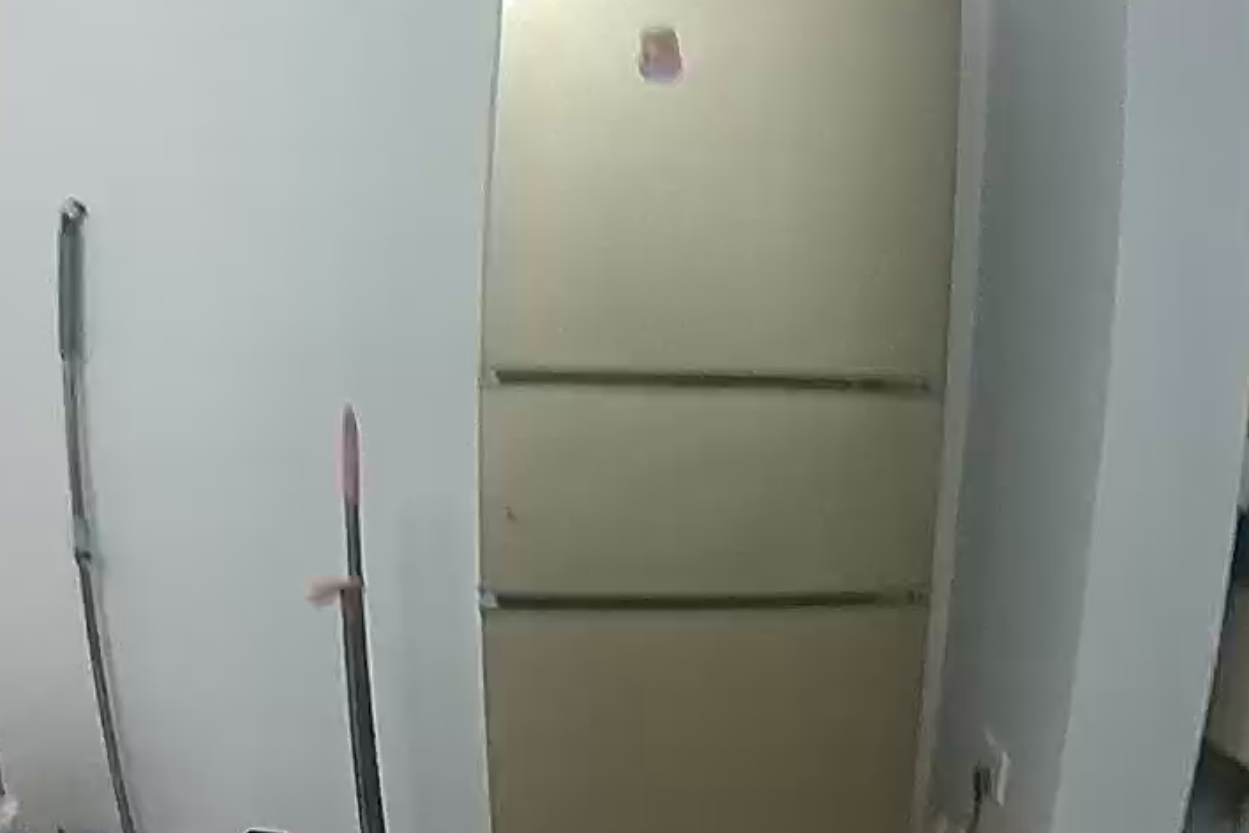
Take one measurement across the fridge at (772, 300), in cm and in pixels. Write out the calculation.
Real size: about 51.7 cm
Endpoints: (483, 284), (948, 310)
Size in pixels = sqrt((948 - 483)^2 + (310 - 284)^2) = 466 px
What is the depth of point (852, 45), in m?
1.128
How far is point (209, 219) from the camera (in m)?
1.450
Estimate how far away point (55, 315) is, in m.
1.414
